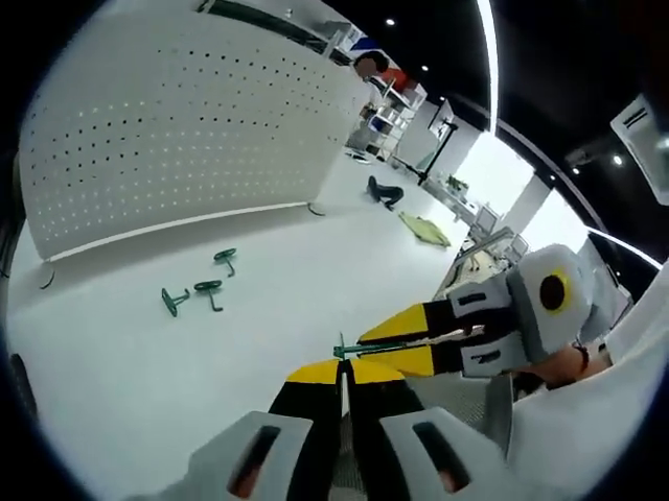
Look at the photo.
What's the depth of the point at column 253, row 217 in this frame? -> 18.2 inches from the camera.
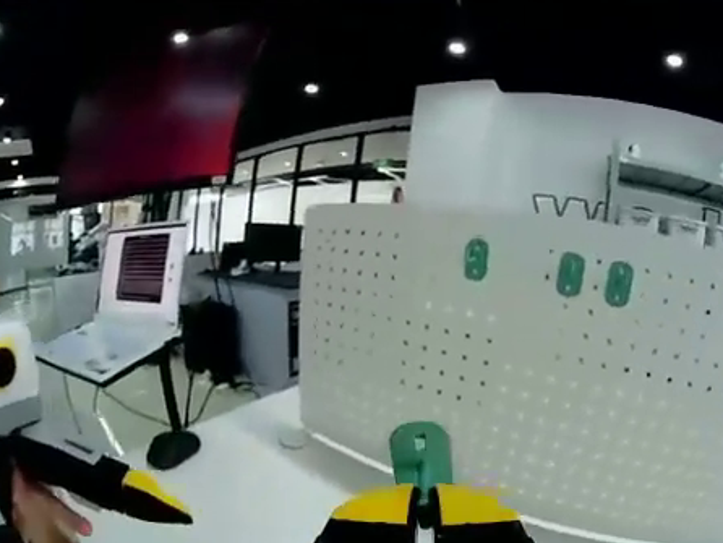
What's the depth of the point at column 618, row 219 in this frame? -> 65.1 inches from the camera.
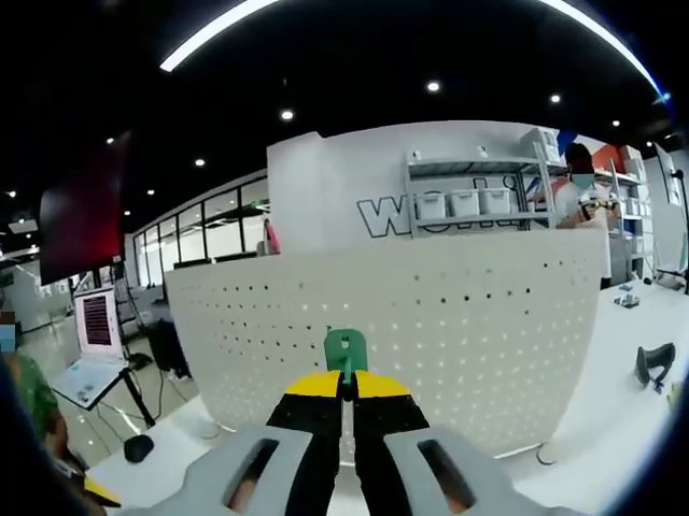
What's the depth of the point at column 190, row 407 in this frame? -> 16.3 inches from the camera.
